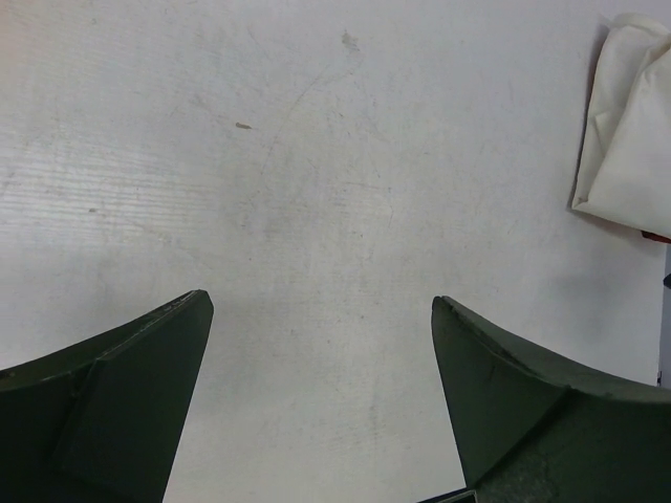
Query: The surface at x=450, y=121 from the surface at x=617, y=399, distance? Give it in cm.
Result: 40.8 centimeters.
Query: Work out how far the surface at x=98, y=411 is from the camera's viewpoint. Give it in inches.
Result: 3.2 inches.
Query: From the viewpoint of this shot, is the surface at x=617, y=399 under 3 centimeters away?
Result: No.
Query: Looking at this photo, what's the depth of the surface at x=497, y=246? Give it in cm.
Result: 46.6 centimeters.
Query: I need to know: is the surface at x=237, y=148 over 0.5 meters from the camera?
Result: No.
